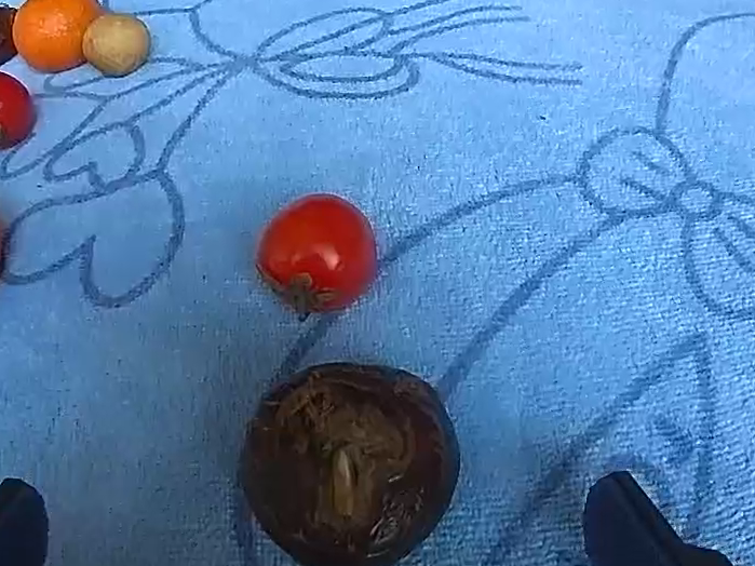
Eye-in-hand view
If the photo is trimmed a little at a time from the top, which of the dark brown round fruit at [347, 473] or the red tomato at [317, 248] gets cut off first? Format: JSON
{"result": "the red tomato"}

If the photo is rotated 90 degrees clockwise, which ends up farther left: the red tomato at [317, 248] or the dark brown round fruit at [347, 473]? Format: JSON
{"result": "the dark brown round fruit"}

